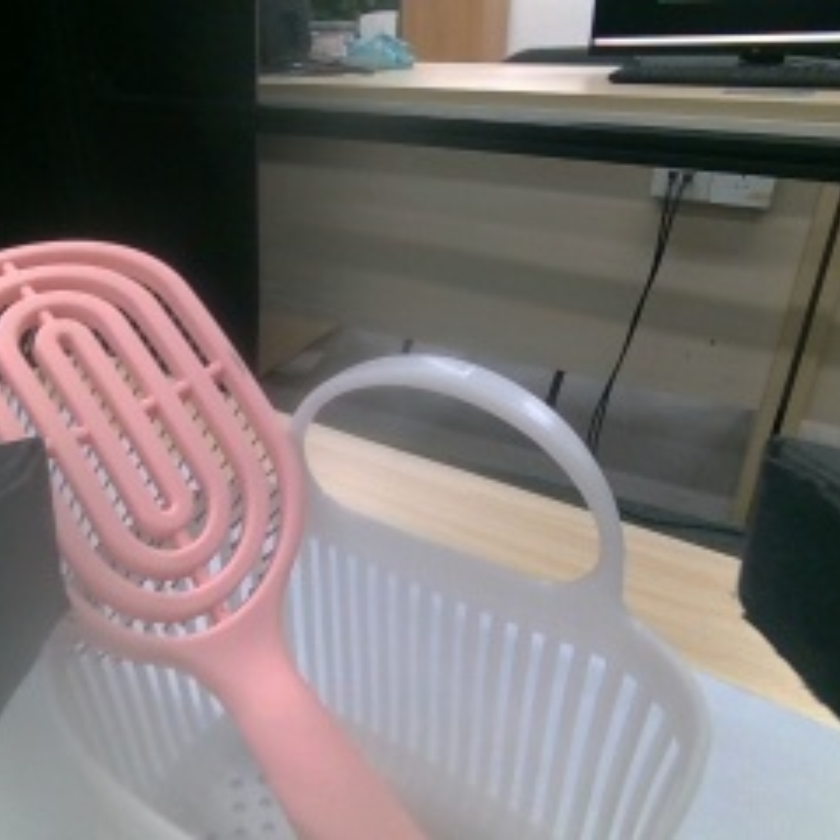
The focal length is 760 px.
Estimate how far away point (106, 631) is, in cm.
16.4
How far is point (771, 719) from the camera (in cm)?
24.9
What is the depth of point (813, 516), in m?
0.080
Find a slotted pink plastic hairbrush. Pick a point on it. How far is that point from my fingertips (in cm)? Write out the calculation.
Where the fingertips would meet: pixel (391, 463), depth ≈ 11.2 cm
Slotted pink plastic hairbrush: pixel (78, 341), depth ≈ 19.0 cm
Ahead = object depth - fingertip depth = 19.0 - 11.2 = 7.8 cm
Right of the fingertips ≈ -7.2 cm
Down from the fingertips ≈ -2.6 cm
Straight-line distance = √(ahead² + right² + down²) = √(7.8² + (-7.2)² + (-2.6)²) = 10.9 cm
